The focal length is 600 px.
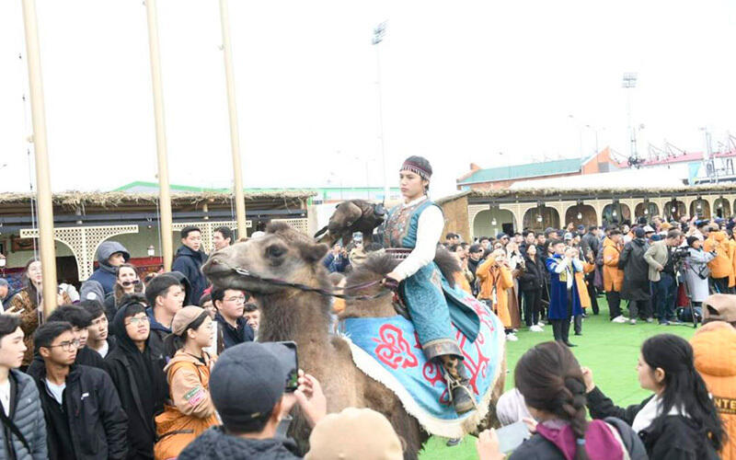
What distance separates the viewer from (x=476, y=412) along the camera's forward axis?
14.5 feet

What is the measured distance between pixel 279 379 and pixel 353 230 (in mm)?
2611

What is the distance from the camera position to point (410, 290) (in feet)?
14.1

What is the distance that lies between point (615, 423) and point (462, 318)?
2.30 metres

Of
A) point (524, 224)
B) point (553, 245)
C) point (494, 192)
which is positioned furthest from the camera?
point (524, 224)

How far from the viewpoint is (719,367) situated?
3.18m

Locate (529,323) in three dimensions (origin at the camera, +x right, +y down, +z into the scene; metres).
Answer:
(3.51, 2.03, 13.09)

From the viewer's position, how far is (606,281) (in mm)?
13398

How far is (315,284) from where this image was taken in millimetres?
3934

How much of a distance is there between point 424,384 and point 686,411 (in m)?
1.76

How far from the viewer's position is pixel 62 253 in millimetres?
15672

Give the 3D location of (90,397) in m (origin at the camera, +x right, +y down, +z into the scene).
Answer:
(-1.69, 1.02, 3.67)

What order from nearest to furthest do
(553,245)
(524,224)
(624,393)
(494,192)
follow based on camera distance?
(624,393), (553,245), (494,192), (524,224)

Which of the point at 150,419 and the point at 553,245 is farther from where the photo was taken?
the point at 553,245

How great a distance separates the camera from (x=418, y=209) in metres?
4.35

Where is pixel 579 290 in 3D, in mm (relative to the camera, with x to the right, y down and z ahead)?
(4113, 1174, 11719)

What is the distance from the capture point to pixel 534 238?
1322 centimetres

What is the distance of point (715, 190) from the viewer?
3306 centimetres

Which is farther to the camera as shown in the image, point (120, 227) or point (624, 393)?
point (120, 227)

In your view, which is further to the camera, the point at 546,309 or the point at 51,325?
the point at 546,309

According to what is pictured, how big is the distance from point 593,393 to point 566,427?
1.01 meters

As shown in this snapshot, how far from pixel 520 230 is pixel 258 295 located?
2062 centimetres

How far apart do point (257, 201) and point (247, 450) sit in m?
14.8
